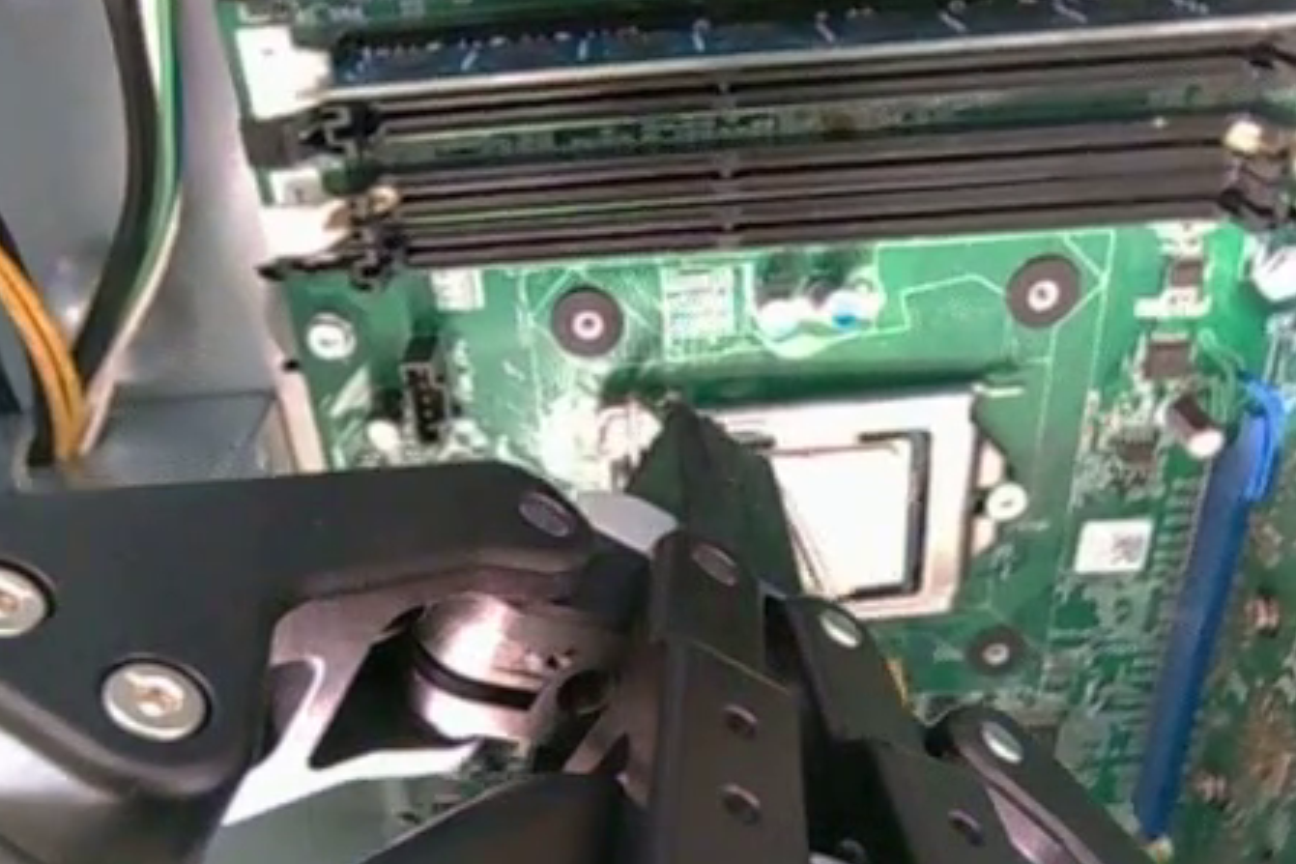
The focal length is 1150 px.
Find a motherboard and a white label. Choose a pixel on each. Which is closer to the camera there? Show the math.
Motherboard: at (987, 192), depth ≈ 17.5 cm
White label: at (1117, 543), depth ≈ 21.6 cm
Compare the depths: 17.5 < 21.6
Closer: motherboard
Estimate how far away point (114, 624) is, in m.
0.077
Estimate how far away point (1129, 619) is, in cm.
22.6
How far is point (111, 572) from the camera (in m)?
0.081
